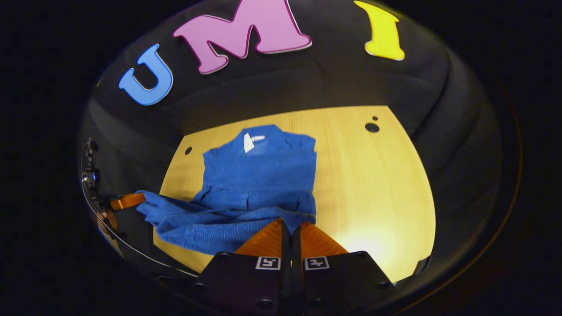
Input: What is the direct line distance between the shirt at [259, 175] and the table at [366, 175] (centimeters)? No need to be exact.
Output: 31 centimeters
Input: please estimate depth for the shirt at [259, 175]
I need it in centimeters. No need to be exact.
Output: 43 centimeters
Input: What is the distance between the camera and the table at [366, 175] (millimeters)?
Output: 343 millimeters
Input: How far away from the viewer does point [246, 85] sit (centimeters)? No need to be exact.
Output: 42 centimeters
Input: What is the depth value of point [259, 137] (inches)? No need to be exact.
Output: 21 inches
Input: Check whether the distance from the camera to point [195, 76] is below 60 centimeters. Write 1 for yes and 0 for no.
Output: 1
